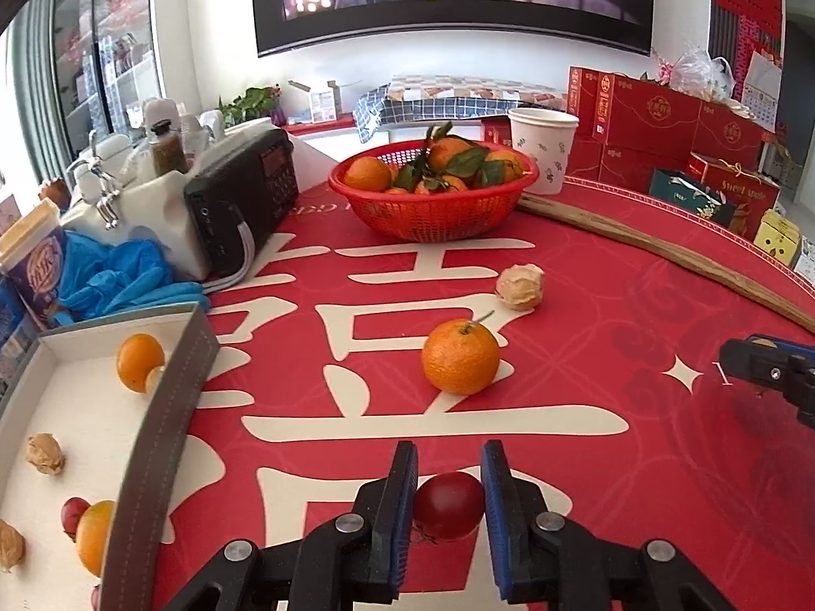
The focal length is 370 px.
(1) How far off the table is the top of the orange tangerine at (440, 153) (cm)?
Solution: about 7.3 centimeters
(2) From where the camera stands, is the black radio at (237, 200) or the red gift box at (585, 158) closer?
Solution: the black radio
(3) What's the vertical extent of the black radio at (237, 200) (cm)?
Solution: about 8.4 centimeters
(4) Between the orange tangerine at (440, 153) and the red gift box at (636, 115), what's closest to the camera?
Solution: the orange tangerine
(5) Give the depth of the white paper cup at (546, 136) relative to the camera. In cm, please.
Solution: about 29.3 centimeters
